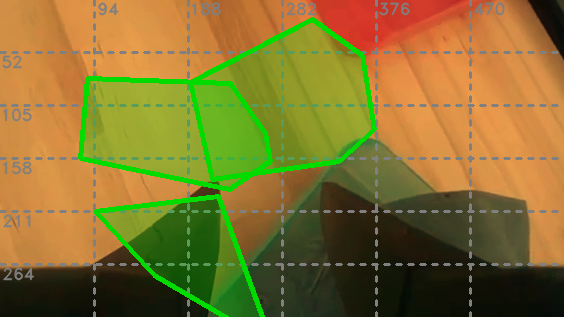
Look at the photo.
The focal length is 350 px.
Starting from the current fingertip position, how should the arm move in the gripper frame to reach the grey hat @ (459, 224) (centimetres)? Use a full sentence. Measured from the fingertips in the gripper frame, the grey hat @ (459, 224) lies 9.6 cm to the right, 4.4 cm down and 4.9 cm forward.
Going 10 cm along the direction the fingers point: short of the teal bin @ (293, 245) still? No.
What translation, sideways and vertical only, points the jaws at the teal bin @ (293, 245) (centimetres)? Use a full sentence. Centering the claw on the teal bin @ (293, 245) means moving it 2.0 cm to the right and 7.8 cm down.
